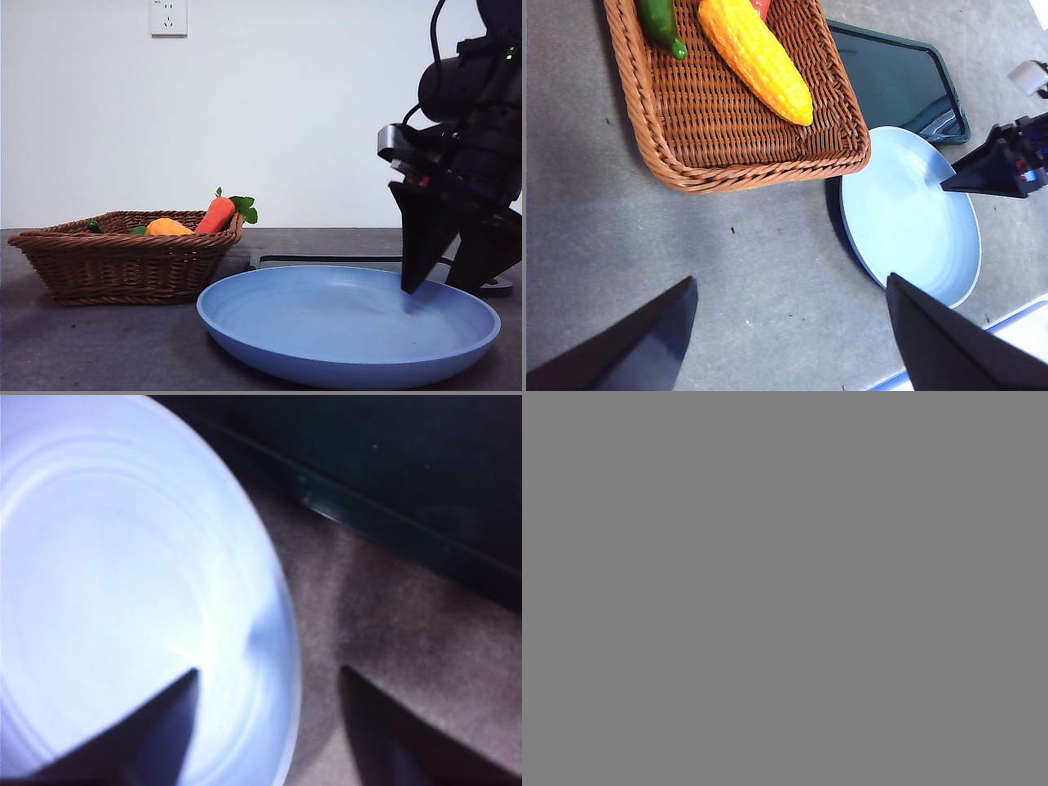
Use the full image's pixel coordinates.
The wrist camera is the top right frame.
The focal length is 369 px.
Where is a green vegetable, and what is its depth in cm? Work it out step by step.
Position in the image: (660, 24)
Endpoints: (645, 34), (676, 24)
Span in the image = sqrt((676 - 645)^2 + (34 - 24)^2) = 33 px
True span: about 2.4 cm
Distance = focal length * true span / span in the image = 369 * 2.4 / 33 = 26.8 cm
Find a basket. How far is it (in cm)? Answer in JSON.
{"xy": [763, 166], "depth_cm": 26.0}
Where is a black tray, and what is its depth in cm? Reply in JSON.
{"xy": [892, 78], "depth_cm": 49.5}
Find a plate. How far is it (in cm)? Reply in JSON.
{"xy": [910, 220], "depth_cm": 41.7}
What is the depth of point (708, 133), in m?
0.31
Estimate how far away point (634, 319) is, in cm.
9.2
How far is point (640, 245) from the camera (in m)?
0.26
